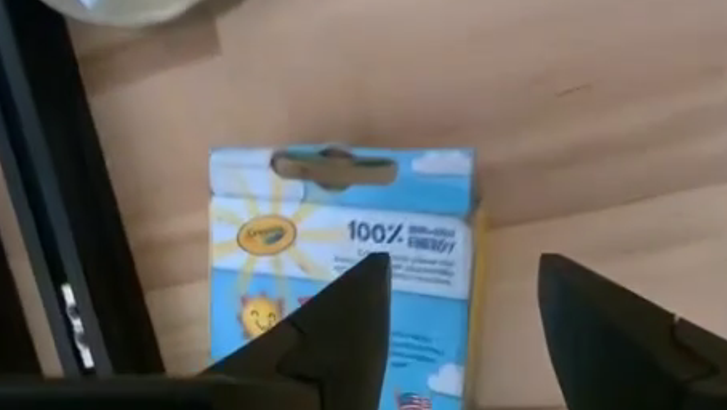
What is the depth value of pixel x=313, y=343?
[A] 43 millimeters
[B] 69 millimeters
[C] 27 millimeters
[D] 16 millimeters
B
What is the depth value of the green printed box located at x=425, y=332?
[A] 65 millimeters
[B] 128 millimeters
B
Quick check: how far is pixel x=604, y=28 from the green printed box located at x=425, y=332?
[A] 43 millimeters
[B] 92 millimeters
B
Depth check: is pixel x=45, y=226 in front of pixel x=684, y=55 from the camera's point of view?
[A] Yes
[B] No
B
